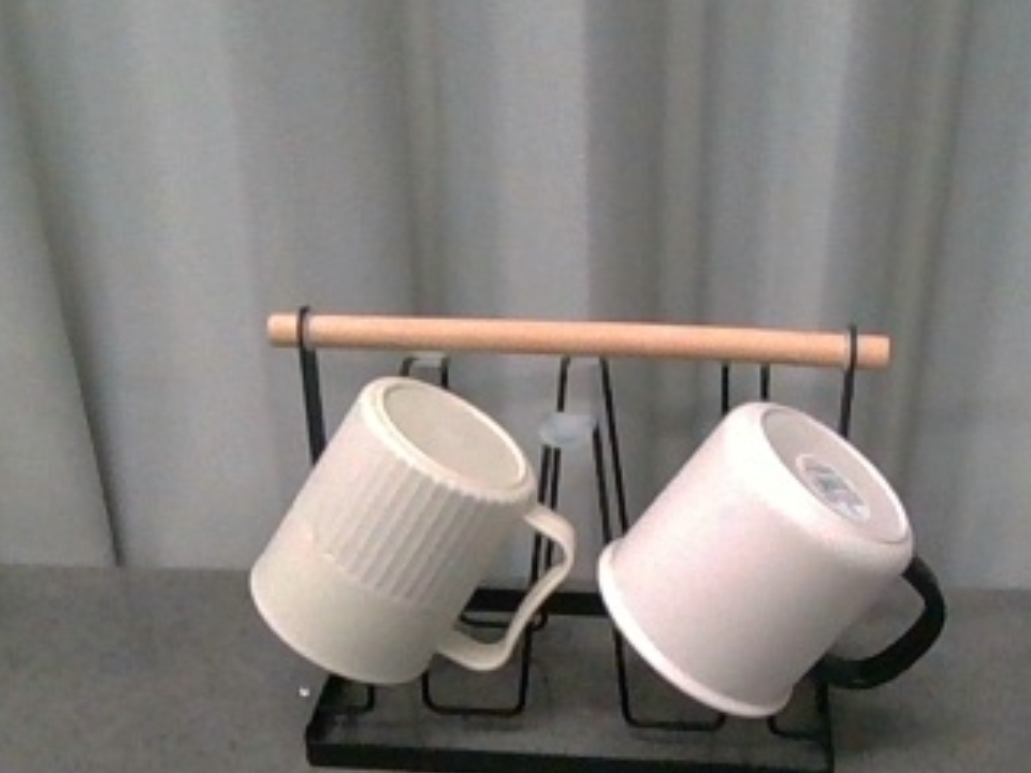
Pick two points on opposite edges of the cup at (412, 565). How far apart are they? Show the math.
Real size ≈ 11.5 cm
Edge pixels: (345, 674), (500, 425)
Apparent size = √((500 − 345)² + (674 − 425)²) = 293 px
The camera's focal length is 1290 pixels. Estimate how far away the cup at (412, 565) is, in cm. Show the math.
Depth = focal length × real size ÷ apparent size = 1290 × 11.5 ÷ 293 = 50.6 cm
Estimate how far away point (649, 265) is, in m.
0.642
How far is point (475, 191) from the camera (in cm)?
61.2
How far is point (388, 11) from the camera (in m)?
0.568
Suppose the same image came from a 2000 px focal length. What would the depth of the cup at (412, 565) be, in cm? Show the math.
Depth = focal length × real size ÷ apparent size = 2000 × 11.5 ÷ 293 = 78.5 cm
